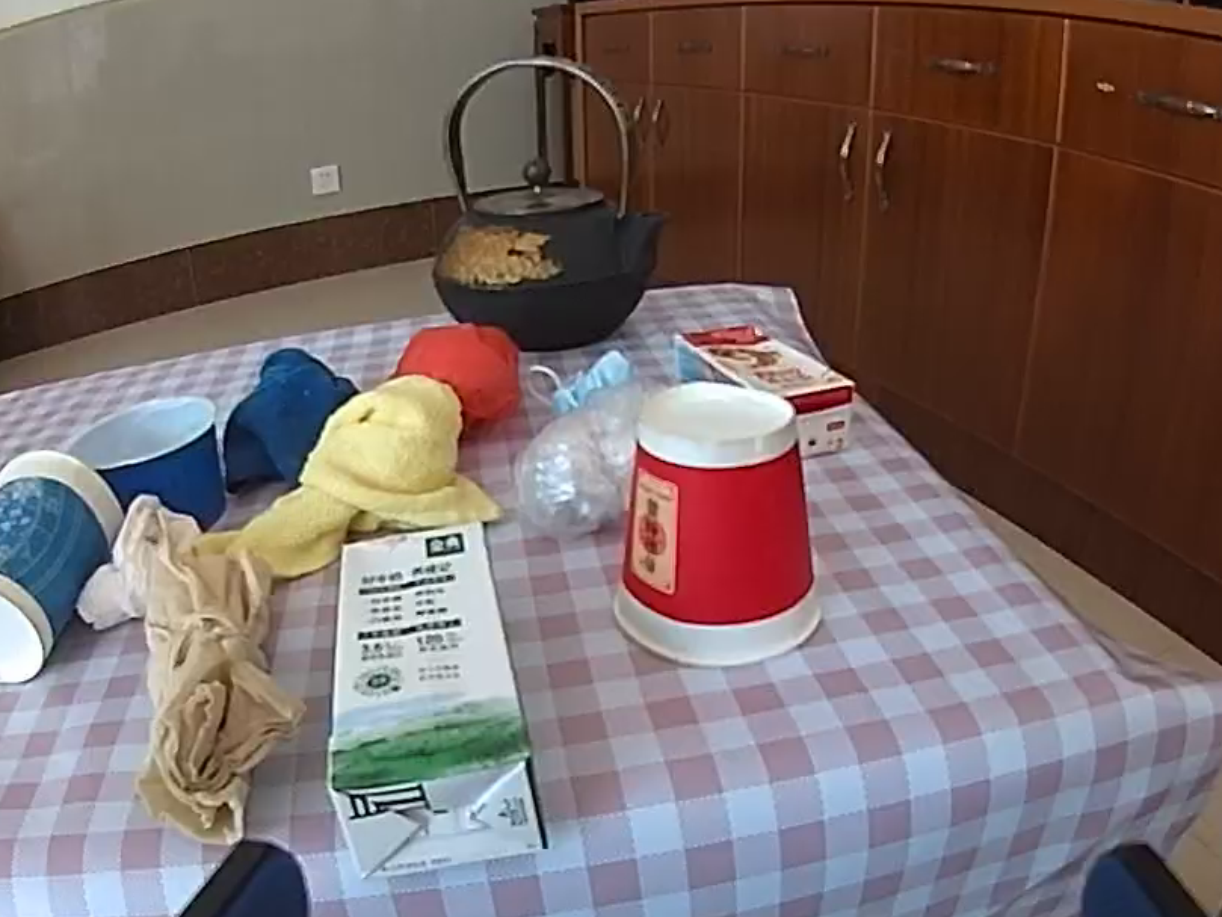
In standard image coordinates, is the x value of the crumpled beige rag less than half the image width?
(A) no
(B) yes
(B)
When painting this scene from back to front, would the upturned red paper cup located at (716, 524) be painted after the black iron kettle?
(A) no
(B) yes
(B)
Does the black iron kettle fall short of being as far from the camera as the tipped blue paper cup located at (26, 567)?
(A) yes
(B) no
(B)
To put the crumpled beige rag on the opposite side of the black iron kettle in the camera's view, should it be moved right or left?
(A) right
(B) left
(A)
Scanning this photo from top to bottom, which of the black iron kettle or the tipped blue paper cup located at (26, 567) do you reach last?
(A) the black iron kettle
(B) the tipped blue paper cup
(B)
